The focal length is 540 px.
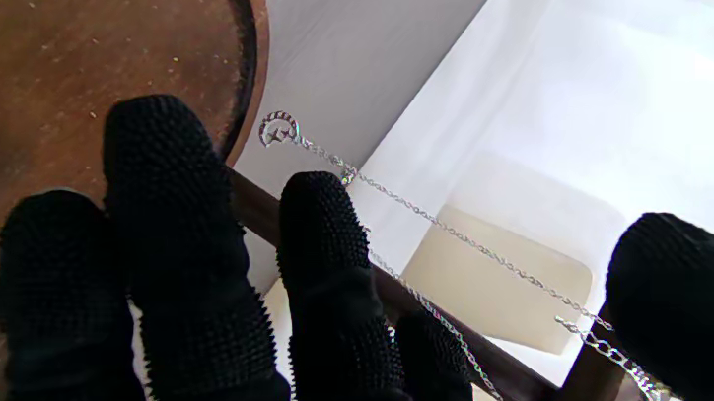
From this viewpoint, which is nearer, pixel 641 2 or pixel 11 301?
pixel 11 301

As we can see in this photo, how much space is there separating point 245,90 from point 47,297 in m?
0.134

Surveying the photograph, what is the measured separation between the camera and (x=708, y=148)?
1.279 feet

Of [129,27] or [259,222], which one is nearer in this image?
[129,27]

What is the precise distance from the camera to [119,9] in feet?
0.423

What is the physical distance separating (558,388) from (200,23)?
15.3cm

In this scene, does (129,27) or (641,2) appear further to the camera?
(641,2)

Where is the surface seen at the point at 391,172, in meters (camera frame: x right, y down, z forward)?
(0.026, -0.020, 0.408)

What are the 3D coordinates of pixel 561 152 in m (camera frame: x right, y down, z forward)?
(0.150, -0.035, 0.402)

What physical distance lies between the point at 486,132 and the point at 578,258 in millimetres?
116

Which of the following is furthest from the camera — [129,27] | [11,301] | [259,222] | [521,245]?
[521,245]

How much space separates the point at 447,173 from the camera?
40.4 cm

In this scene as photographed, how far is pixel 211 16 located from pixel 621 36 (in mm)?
383

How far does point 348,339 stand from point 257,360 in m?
0.026

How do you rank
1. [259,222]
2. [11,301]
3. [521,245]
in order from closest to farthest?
1. [11,301]
2. [259,222]
3. [521,245]

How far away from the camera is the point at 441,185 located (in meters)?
0.400

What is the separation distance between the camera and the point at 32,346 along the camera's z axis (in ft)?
0.240

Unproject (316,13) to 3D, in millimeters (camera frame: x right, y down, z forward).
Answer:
(-17, -75, 225)

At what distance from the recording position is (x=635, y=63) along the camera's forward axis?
1.400 feet

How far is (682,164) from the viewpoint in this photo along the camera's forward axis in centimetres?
38.7

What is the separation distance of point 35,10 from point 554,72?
15.53 inches

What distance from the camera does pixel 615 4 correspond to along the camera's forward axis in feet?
1.484

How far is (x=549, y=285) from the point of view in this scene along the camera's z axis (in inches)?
14.22
